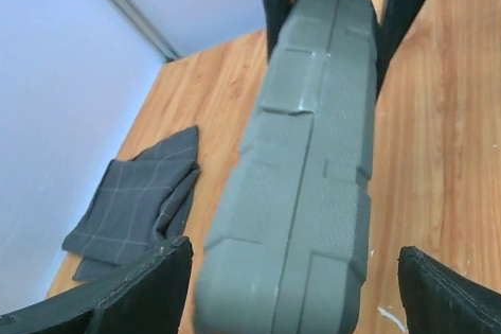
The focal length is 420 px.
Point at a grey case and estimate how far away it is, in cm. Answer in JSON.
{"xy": [278, 291], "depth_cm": 10.6}
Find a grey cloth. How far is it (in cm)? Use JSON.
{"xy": [141, 205], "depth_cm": 62.7}
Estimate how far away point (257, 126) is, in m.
0.14
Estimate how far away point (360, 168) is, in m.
0.14
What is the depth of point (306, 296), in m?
0.11
